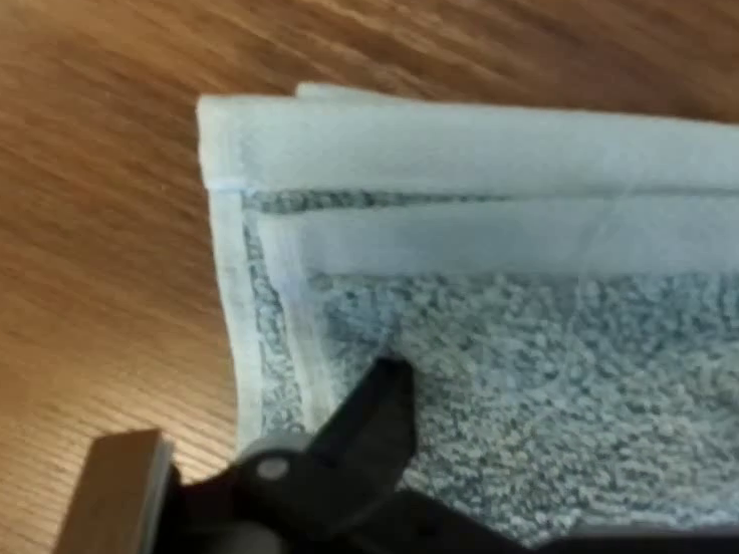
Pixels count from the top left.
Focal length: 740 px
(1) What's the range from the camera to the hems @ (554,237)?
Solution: Depth: 13.5 cm.
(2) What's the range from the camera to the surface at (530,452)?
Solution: Depth: 15.2 cm.
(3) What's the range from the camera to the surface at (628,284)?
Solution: Depth: 13.4 cm.
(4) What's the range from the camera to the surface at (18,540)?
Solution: Depth: 20.1 cm.
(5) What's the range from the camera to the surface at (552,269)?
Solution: Depth: 13.7 cm.
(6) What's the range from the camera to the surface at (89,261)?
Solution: Depth: 17.0 cm.
